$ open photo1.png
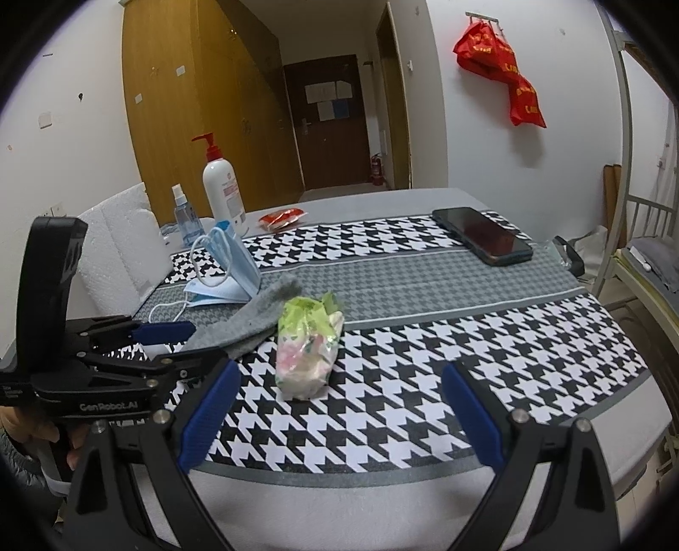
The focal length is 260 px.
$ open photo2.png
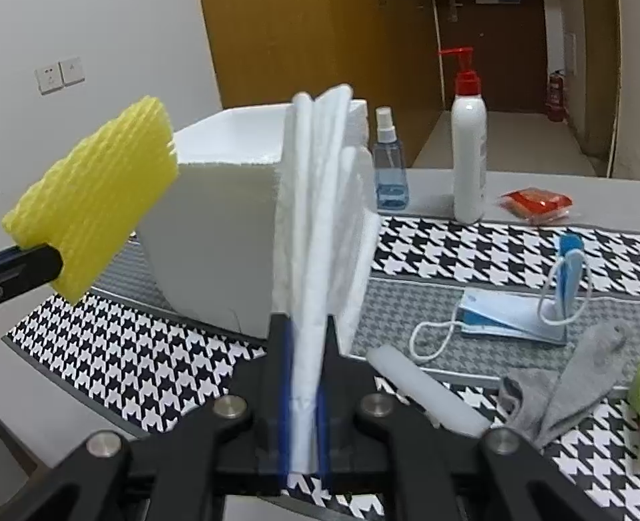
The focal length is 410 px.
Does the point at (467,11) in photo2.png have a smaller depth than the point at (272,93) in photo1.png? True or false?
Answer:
False.
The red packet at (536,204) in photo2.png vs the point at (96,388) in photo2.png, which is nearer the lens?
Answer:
The point at (96,388) in photo2.png.
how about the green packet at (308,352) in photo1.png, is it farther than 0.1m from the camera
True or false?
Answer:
True.
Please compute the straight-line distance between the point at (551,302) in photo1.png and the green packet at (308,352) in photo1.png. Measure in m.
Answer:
About 0.23m.
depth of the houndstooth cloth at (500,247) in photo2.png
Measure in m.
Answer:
About 0.41m.
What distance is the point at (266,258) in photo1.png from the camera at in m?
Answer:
About 0.35m.
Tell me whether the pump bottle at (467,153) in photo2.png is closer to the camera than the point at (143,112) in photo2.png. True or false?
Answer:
False.
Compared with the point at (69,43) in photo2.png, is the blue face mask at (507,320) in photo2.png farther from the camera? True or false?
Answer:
False.
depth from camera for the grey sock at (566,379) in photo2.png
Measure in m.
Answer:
About 0.24m.
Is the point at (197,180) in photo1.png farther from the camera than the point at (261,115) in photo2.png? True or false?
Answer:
True.
